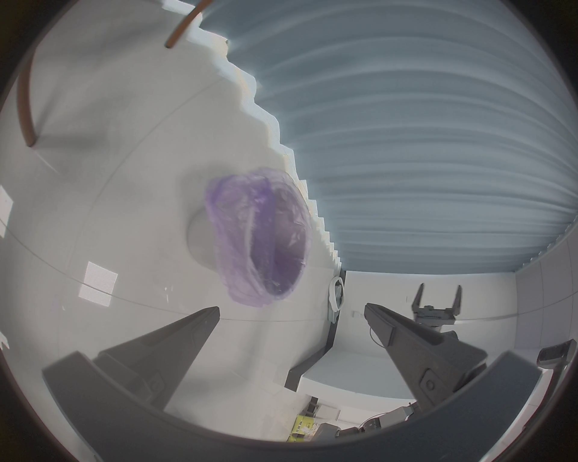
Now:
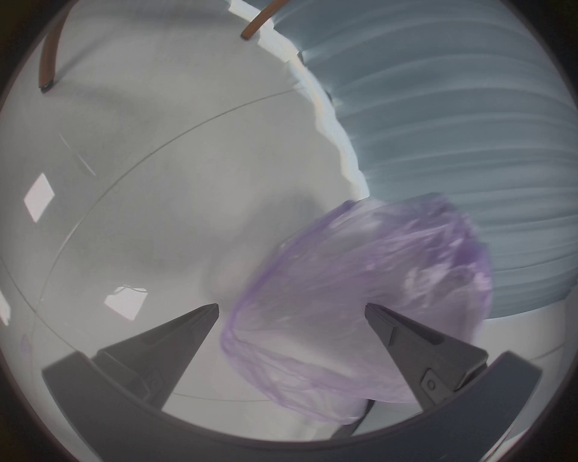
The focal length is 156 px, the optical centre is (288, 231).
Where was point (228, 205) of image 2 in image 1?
[158, 194]
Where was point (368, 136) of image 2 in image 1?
[288, 114]
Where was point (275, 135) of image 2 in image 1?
[191, 133]
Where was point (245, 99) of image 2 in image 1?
[165, 111]
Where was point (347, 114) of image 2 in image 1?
[266, 97]
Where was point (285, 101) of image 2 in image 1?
[203, 97]
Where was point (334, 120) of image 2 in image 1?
[254, 102]
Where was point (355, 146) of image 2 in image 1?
[277, 123]
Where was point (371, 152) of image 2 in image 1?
[290, 129]
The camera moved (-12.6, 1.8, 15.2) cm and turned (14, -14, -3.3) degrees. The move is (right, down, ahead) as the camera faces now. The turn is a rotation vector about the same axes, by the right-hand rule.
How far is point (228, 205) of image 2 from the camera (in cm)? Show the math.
In image 1: (158, 194)
Lens distortion: too large to triangulate
Estimated depth ~ 20.4 cm
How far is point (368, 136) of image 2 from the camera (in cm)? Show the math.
In image 1: (288, 114)
Lens distortion: too large to triangulate
Estimated depth ~ 49.2 cm
